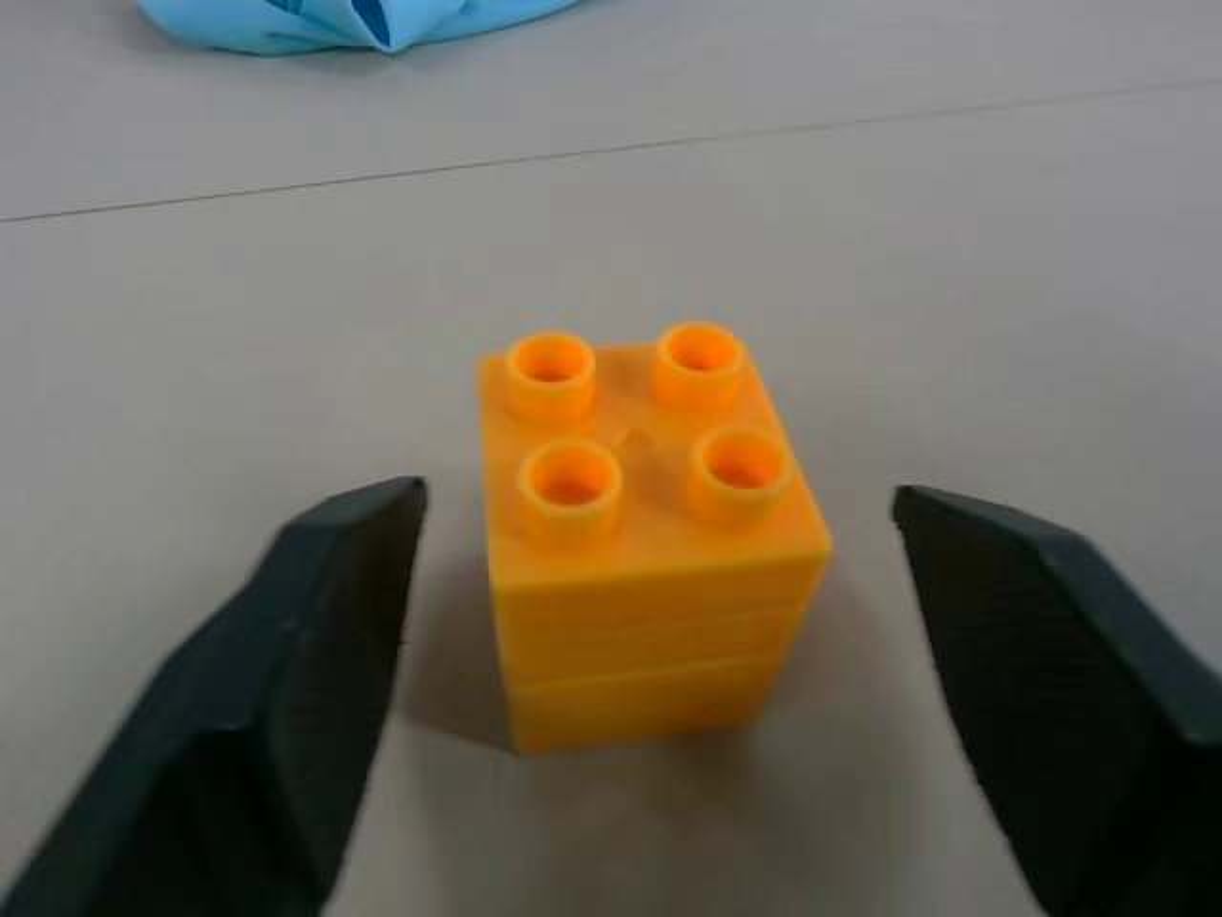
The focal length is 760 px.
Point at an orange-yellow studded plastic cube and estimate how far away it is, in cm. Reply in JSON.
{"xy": [648, 543], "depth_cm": 7.6}
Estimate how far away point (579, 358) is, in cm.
9.1
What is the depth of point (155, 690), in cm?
6.1
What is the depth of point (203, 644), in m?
0.062
